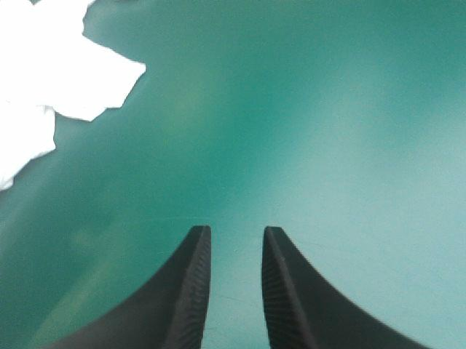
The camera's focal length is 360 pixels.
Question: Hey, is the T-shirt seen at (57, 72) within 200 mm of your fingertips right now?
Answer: No

